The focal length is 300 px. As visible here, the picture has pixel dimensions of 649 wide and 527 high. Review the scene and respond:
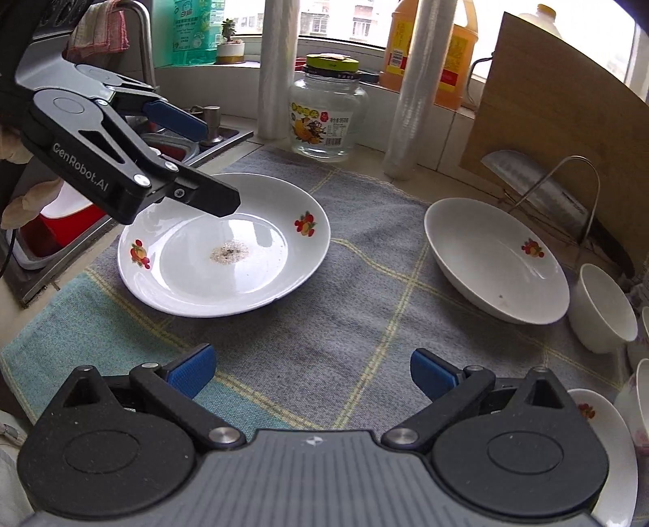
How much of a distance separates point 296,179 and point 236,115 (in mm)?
296

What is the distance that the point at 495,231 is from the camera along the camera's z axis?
315 millimetres

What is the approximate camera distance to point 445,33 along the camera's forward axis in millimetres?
244

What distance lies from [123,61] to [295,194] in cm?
72.3

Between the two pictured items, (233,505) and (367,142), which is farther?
(367,142)

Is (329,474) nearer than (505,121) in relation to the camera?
Yes

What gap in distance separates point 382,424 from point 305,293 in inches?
4.48

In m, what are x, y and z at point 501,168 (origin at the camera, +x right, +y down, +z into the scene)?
(0.237, -0.139, 0.311)

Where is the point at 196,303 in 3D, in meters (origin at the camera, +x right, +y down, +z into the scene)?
(-0.088, 0.020, 0.216)

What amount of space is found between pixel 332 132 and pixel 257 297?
0.879 feet

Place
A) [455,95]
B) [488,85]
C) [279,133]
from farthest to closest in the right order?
[279,133]
[455,95]
[488,85]

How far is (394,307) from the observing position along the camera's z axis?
239 mm

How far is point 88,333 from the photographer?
18.8 cm

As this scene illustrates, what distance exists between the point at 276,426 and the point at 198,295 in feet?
0.384

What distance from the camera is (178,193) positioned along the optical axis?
123 millimetres

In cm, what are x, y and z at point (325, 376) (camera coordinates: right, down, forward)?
(0.8, 6.6, 19.4)

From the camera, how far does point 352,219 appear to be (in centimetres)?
30.8

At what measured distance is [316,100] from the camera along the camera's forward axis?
1.139 feet

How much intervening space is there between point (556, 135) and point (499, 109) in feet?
0.280

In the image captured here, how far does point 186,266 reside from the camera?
0.802 feet

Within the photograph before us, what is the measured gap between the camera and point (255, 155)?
1.317ft

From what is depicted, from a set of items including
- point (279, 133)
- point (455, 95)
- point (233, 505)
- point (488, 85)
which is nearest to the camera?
point (233, 505)
